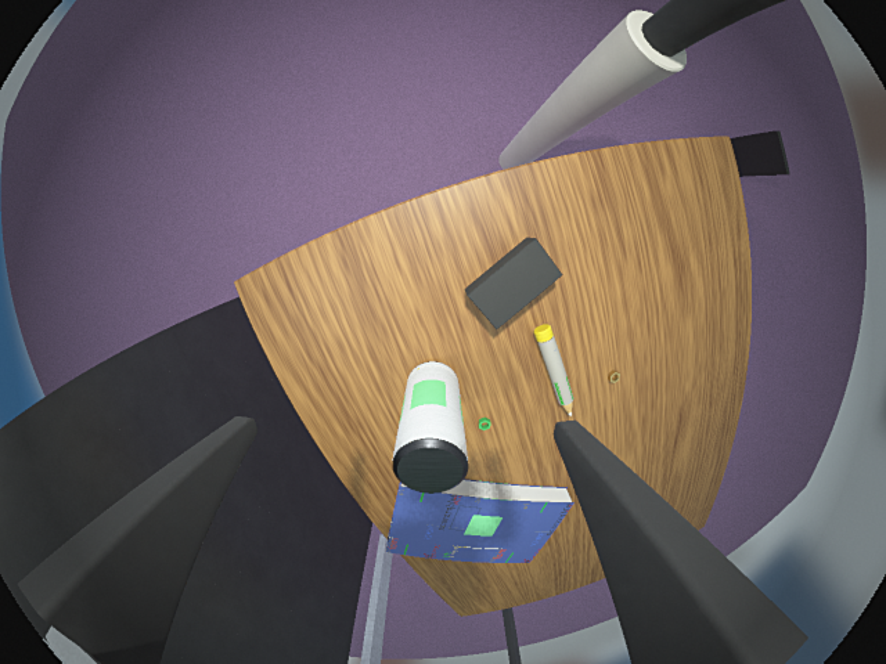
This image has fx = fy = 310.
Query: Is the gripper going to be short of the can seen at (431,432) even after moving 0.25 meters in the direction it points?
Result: no
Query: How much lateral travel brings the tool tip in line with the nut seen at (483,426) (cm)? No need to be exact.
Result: right by 7 centimeters
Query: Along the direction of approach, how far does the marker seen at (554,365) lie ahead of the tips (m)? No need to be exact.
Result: 0.20 meters
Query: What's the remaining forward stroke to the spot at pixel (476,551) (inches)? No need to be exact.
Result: 8 inches
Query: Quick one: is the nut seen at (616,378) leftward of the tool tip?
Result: no
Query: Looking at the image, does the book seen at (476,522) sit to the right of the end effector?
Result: yes
